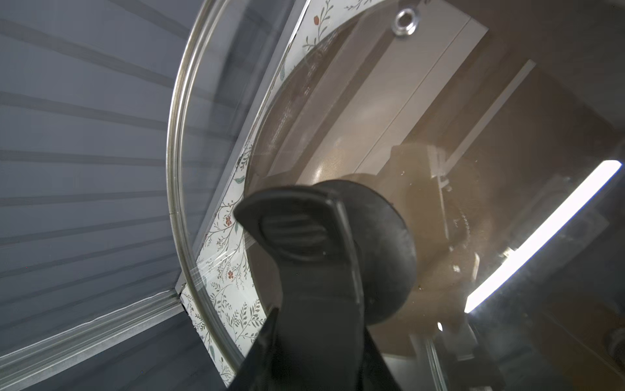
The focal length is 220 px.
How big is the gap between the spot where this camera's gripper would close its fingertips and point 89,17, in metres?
0.30

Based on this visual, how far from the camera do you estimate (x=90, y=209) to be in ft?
0.98

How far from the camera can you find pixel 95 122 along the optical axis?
241mm

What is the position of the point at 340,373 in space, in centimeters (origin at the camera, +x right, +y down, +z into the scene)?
(0.8, 4.7, 6.2)

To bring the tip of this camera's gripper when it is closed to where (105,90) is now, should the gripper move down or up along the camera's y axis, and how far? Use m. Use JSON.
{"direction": "up", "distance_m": 0.154}

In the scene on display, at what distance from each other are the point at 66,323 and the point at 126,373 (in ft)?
0.46

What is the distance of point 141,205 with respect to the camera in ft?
1.14

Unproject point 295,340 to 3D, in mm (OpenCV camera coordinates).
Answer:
(-5, 42, 68)

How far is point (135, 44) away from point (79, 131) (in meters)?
0.11

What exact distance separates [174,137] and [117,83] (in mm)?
171

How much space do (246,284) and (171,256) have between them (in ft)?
0.72

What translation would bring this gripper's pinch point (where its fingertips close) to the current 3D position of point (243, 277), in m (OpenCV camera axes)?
(-0.120, 0.083, 0.282)

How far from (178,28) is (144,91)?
78 mm

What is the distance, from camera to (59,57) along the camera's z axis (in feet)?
0.64

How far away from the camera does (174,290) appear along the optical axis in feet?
1.82

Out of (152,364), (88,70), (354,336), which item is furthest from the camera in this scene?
(152,364)

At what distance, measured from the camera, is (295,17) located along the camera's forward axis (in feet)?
0.95

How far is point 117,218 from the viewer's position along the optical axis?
1.091 ft

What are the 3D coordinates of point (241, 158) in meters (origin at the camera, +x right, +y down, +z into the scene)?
(-0.119, -0.056, 0.363)

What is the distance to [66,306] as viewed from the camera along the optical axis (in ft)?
1.22

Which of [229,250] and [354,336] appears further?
[229,250]

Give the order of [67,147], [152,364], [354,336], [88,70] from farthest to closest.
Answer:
[152,364] > [67,147] > [88,70] > [354,336]

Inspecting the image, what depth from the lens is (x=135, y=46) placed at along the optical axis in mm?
225

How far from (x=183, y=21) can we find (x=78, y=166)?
0.20 meters

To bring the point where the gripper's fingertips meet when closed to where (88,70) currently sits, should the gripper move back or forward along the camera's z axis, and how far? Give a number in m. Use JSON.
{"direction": "forward", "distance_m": 0.117}

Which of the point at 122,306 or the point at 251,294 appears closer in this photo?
the point at 251,294
